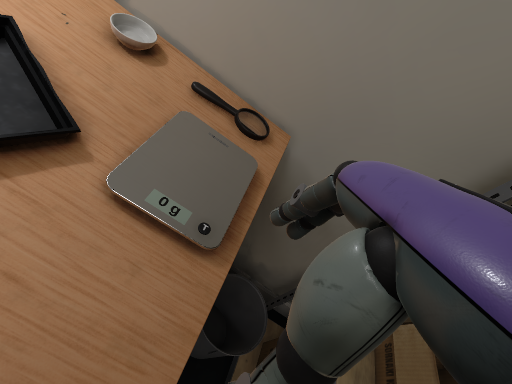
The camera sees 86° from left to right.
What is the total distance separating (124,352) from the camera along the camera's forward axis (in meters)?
0.271

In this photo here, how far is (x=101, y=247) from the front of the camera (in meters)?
0.312

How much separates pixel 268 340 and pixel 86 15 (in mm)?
1104

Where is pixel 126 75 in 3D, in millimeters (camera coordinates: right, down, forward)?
(-230, -207, 487)

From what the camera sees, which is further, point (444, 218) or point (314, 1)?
point (314, 1)

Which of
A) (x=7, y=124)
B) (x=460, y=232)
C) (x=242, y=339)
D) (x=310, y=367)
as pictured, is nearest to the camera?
(x=460, y=232)

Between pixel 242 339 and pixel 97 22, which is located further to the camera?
pixel 242 339

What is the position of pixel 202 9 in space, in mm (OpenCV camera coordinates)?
(-111, -379, 571)

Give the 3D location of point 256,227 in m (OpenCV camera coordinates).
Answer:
(0.002, 0.123, 0.949)

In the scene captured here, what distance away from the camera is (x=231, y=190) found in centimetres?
44.1

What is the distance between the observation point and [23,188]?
0.304 meters

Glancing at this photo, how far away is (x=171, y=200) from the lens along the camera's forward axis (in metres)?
0.372

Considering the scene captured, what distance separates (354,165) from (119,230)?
30.6 centimetres

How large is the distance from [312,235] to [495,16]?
2.121 feet

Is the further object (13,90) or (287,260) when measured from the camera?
(287,260)

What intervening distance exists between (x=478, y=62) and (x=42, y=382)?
73.6 cm

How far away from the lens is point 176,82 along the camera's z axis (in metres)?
0.550

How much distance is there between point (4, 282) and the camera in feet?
0.832

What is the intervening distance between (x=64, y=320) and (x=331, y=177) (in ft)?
0.931

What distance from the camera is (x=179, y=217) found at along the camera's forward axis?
14.35 inches

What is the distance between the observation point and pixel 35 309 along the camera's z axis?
25.5cm

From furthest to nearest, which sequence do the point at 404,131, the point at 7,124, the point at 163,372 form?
the point at 404,131
the point at 7,124
the point at 163,372

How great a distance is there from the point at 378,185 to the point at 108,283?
0.996 feet
